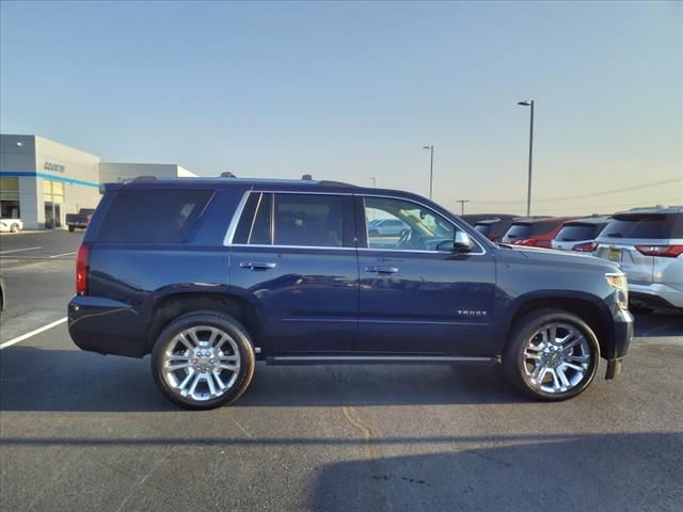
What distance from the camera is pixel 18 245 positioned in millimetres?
23562

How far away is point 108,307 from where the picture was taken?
13.6 feet

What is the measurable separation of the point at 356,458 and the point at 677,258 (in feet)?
18.5

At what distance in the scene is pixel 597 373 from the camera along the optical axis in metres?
5.13

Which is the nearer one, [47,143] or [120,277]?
[120,277]

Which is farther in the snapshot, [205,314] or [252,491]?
[205,314]

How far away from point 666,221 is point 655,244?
39cm

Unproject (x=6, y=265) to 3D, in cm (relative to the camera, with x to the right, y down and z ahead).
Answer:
(-1043, 28, 1500)

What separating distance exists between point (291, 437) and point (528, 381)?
2.19m

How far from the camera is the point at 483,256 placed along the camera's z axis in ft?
14.1

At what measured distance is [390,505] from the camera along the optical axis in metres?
2.81

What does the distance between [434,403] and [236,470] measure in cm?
192

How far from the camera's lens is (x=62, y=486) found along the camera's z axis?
298cm

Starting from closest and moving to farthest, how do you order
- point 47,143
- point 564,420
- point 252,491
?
point 252,491 → point 564,420 → point 47,143

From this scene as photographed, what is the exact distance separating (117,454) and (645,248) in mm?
6909

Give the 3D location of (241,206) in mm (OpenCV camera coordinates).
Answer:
(-896, -446, 4320)

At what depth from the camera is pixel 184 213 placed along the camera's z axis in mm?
4301

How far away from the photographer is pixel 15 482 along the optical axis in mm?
3037

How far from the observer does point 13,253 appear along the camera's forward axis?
19.3 m

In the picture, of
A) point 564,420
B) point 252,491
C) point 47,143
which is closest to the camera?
point 252,491

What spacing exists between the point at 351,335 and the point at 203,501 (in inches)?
72.4

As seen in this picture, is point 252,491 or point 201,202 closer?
point 252,491

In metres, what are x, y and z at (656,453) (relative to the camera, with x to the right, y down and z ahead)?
(2.24, 1.40, 3.41)
